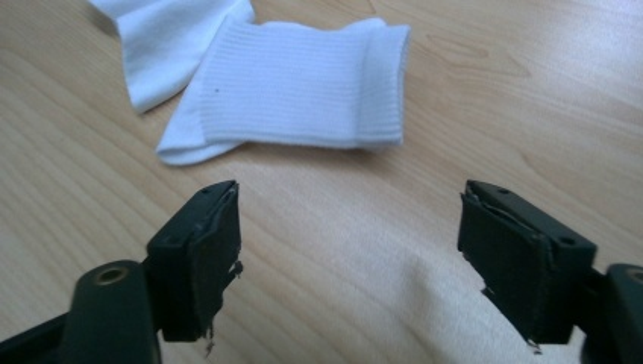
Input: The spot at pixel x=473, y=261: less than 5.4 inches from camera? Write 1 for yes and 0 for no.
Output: 1
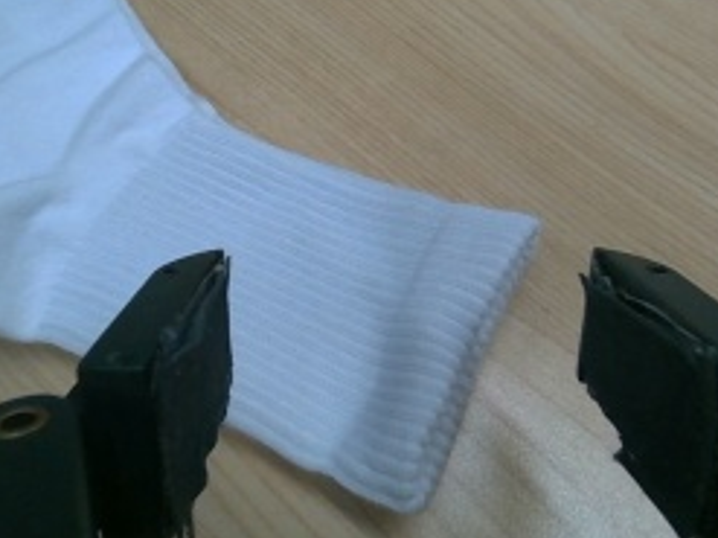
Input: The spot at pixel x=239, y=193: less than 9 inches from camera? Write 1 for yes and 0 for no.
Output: 1
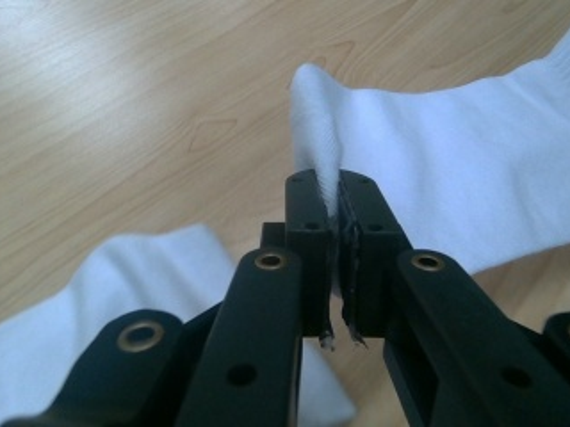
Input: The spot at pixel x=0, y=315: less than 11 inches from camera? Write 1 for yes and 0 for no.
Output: 1
